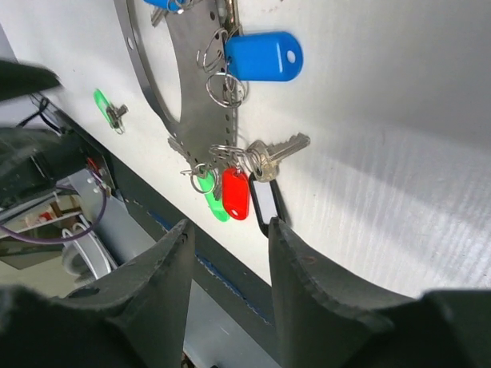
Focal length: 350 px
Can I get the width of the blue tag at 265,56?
21 millimetres
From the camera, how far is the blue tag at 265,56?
161 millimetres
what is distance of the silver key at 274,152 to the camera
194 millimetres
